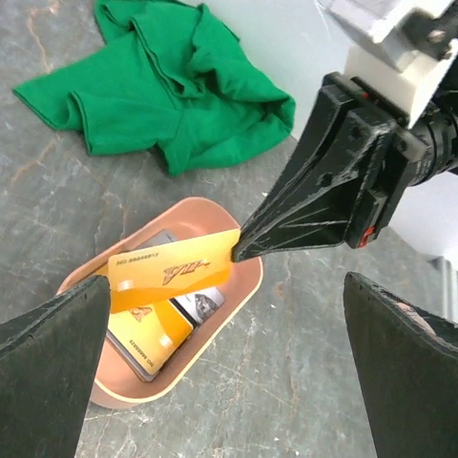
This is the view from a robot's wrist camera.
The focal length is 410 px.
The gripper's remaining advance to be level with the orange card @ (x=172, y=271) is 63 mm.
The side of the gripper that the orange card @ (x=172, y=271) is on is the left.
